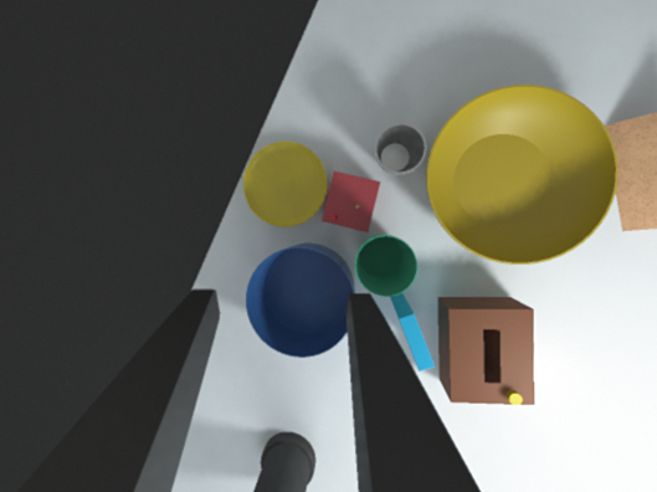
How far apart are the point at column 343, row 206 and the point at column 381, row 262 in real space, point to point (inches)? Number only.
5
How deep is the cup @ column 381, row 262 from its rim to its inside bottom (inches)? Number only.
4
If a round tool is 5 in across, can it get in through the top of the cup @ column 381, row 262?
nope
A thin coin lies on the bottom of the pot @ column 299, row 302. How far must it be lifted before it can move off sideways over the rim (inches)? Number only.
3
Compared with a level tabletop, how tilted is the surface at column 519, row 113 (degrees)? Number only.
40
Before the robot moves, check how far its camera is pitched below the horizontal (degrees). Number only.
83
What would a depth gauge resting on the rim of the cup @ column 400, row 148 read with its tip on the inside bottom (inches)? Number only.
3
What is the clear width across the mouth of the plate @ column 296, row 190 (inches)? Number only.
5
